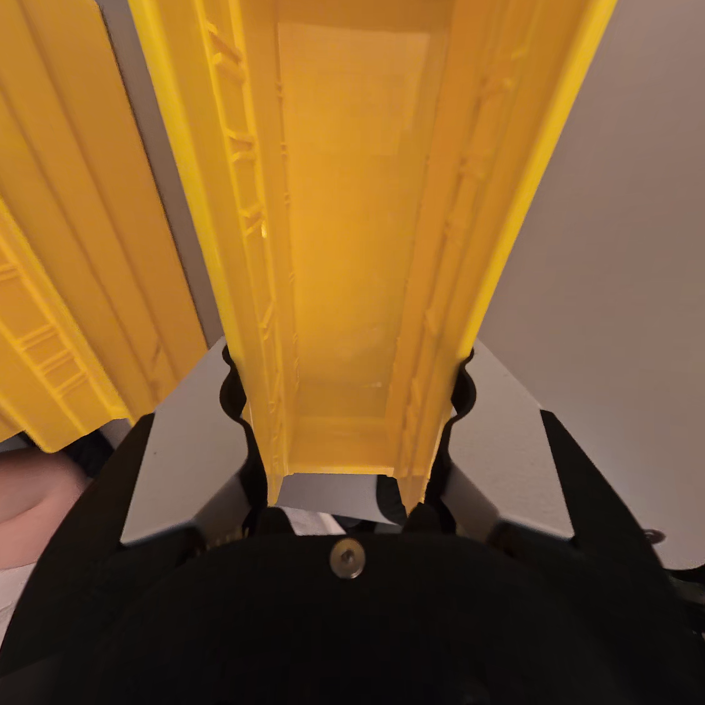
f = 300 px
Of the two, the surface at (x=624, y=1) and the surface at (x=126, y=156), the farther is the surface at (x=126, y=156).
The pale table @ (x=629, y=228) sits 6.8 in from the camera.
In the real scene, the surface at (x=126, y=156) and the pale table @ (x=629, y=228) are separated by 11.9 in, point to point.
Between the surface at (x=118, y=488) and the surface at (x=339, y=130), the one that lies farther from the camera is the surface at (x=339, y=130).
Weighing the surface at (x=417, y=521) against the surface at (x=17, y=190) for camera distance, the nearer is the surface at (x=417, y=521).
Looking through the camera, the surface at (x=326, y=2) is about 5.2 in away.
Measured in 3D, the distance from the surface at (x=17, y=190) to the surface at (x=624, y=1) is 10.6 in.
